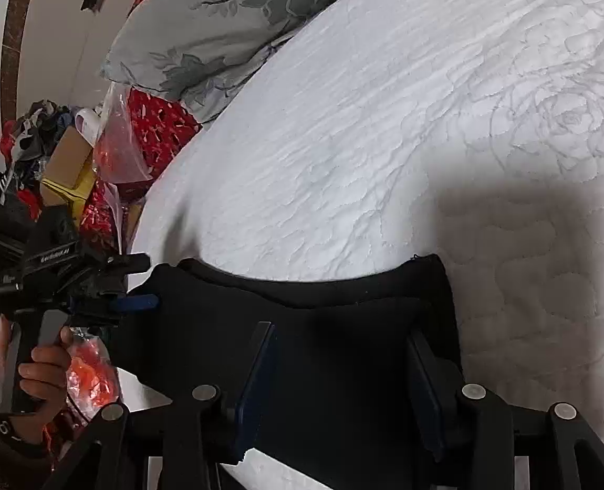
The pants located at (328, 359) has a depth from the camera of 6in.
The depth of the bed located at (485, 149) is 5in.
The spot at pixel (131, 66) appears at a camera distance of 18in.
